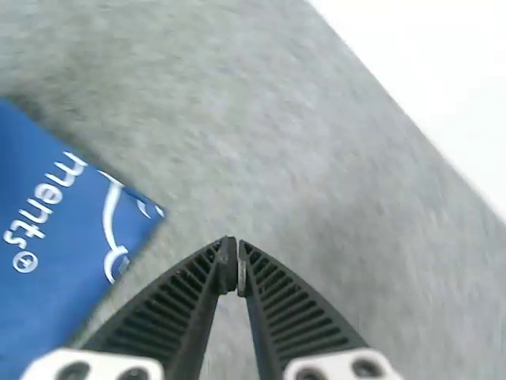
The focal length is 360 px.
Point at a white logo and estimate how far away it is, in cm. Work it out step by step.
Position in the image: (25, 261)
Edges: (25, 251), (25, 272)
Span in the image = 272 − 251 = 21 px
Actual span ≈ 1.4 cm
Depth = focal length × actual span / span in the image = 360 × 1.4 / 21 = 24.0 cm
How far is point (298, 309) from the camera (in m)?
0.095
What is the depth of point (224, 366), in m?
0.266
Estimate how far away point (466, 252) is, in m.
0.348
